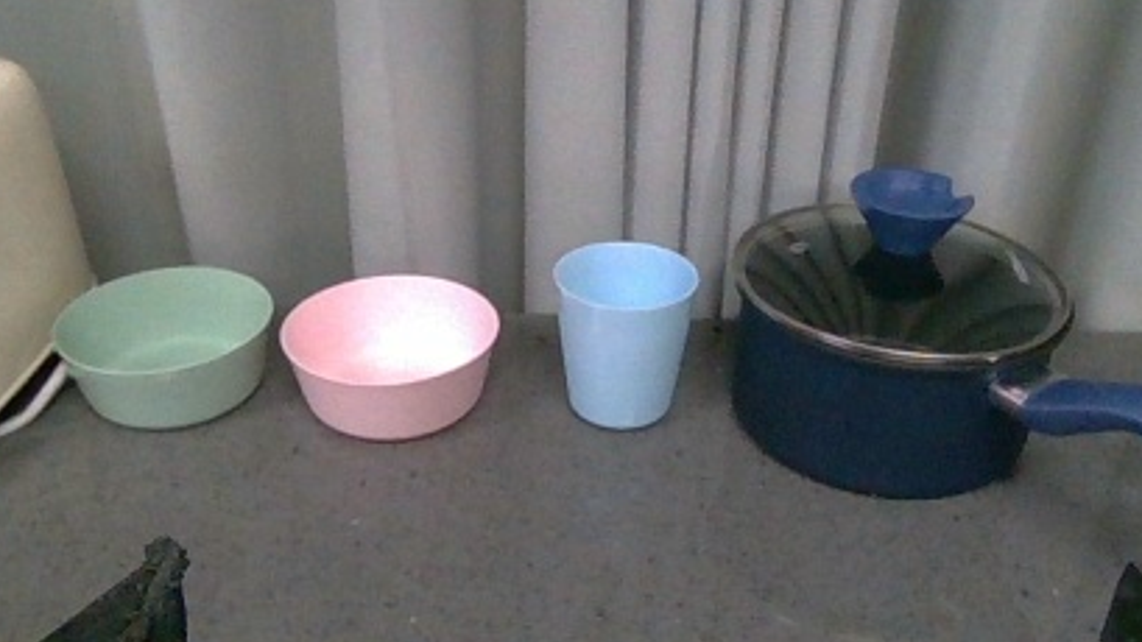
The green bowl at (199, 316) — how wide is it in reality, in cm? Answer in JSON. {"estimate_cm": 11}
